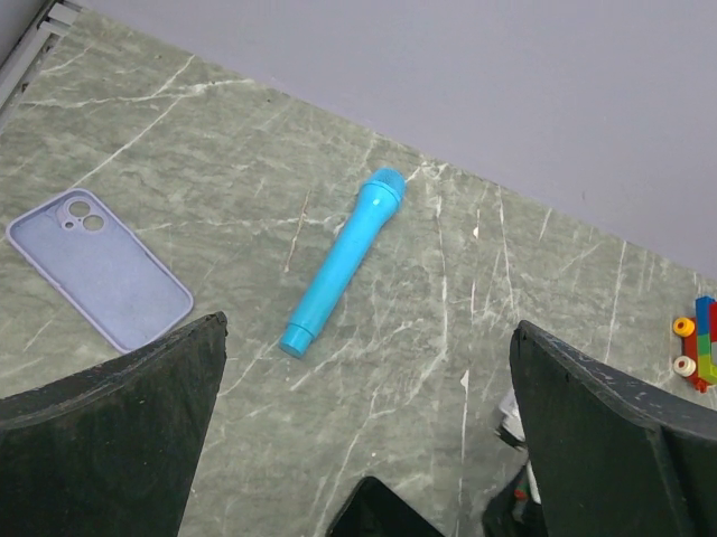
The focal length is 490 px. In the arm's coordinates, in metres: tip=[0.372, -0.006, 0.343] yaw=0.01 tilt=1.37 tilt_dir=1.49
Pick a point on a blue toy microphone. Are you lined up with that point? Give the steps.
Blue toy microphone: at (383, 189)
Spot straight below the gripper: (217, 444)
Gap right in the picture ≈ 0.125 m
Gap up in the picture ≈ 0.268 m
Picture right, in the arm's axes = (cos(yaw), sin(yaw)) = (cos(0.01), sin(0.01)) = (1.000, 0.010)
Picture up, in the arm's axes = (-sin(yaw), cos(yaw)) = (-0.010, 1.000)
Move = gap right * picture right + gap up * picture up = 0.125 * (1.000, 0.010) + 0.268 * (-0.010, 1.000) = (0.122, 0.269) m
Goal = tip + move = (0.372, -0.006) + (0.122, 0.269) = (0.494, 0.263) m
Distance to move = sqrt(0.122^2 + 0.269^2) = 0.295 m
Lined up (within 0.02 m)? 0.295 >= 0.02, so no
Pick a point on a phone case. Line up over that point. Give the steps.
Phone case: at (70, 235)
Spot straight below the gripper: (217, 444)
Gap right in the picture ≈ -0.153 m
Gap up in the picture ≈ 0.163 m
Picture right, in the arm's axes = (cos(yaw), sin(yaw)) = (cos(0.01), sin(0.01)) = (1.000, 0.010)
Picture up, in the arm's axes = (-sin(yaw), cos(yaw)) = (-0.010, 1.000)
Move = gap right * picture right + gap up * picture up = -0.153 * (1.000, 0.010) + 0.163 * (-0.010, 1.000) = (-0.155, 0.161) m
Goal = tip + move = (0.372, -0.006) + (-0.155, 0.161) = (0.217, 0.155) m
Distance to move = sqrt((-0.155)^2 + 0.161^2) = 0.223 m
Already lined up (within 0.02 m)? 0.223 >= 0.02, so no
